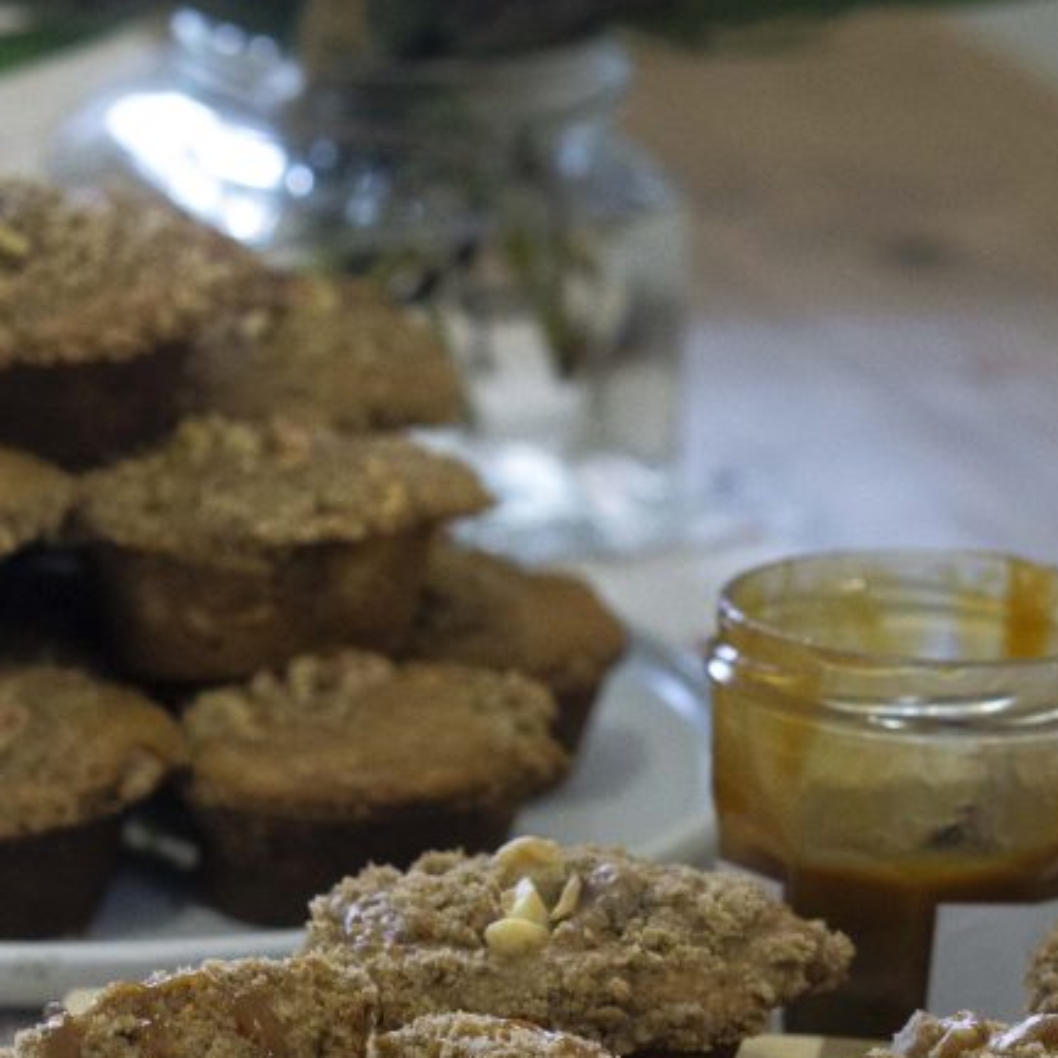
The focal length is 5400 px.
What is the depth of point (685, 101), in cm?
166.0
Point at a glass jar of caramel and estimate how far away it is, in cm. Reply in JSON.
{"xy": [917, 746], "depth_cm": 93.6}
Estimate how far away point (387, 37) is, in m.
1.194
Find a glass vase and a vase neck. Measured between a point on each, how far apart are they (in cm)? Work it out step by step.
Glass vase: at (450, 245), depth ≈ 121.1 cm
Vase neck: at (399, 86), depth ≈ 120.6 cm
Offset across the image ≈ 3.7 cm
Depth offset = 121.1 − 120.6 = 0.5 cm
Total distance = √(offset across the image² + depth offset²) = √(3.7² + 0.5²) = 3.7 cm
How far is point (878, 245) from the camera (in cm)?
149.2
